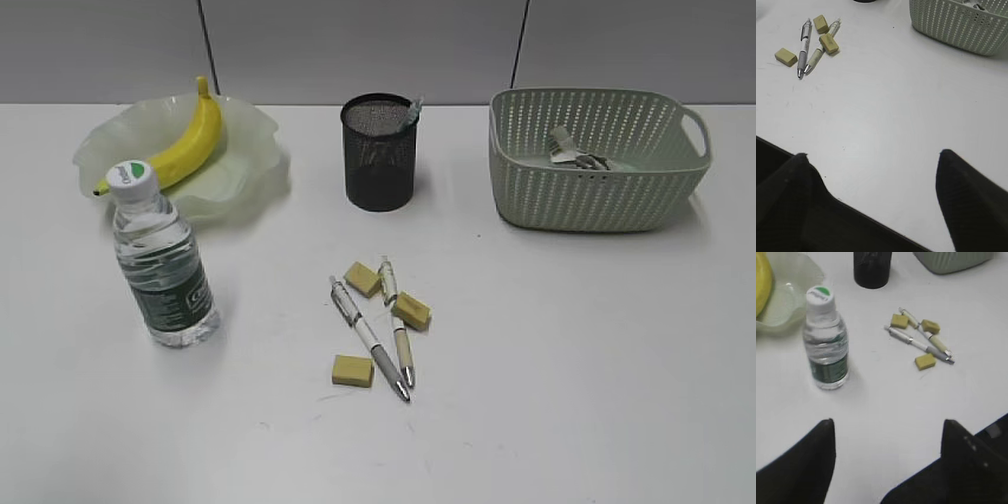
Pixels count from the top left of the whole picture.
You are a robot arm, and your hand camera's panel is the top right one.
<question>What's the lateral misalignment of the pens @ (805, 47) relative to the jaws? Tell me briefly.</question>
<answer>About 116 mm left, I think.</answer>
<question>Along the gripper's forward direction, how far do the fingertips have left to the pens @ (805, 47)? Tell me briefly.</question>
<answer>373 mm forward.</answer>
